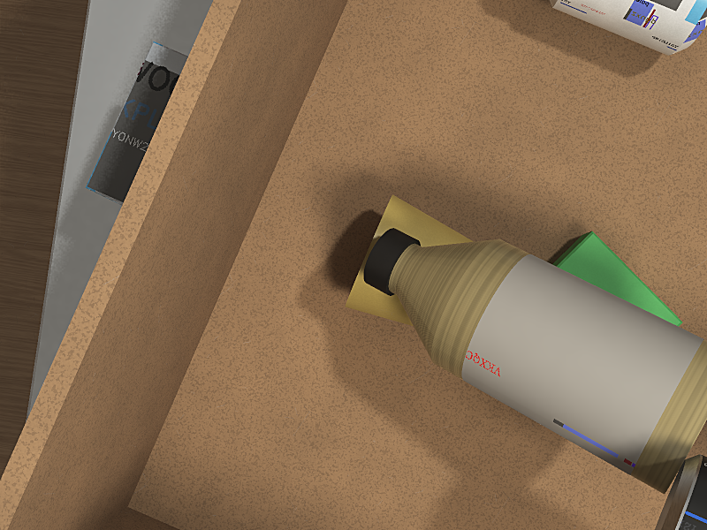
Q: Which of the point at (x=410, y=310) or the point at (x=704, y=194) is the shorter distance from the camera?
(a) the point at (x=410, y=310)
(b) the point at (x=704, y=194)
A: a
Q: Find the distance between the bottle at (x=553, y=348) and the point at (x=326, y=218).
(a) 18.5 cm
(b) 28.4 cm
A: a
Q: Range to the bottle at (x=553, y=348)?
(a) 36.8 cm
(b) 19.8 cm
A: a
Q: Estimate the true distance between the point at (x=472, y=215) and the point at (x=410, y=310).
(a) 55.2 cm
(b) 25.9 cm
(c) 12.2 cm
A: c
